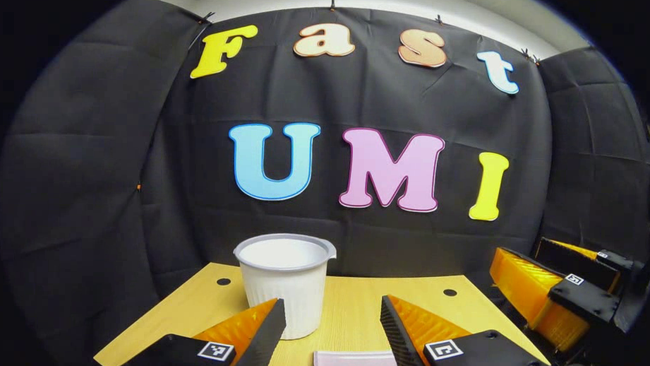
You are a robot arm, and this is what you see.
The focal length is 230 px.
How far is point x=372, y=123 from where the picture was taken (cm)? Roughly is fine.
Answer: 50 cm, roughly.
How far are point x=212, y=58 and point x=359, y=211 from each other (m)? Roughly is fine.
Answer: It comes to 0.64 m.
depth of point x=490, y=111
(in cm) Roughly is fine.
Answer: Roughly 47 cm.
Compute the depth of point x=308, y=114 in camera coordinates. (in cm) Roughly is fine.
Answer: Roughly 51 cm from the viewpoint.
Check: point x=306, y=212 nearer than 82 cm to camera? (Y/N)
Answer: Y
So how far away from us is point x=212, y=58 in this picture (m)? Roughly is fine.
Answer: Around 0.50 m.
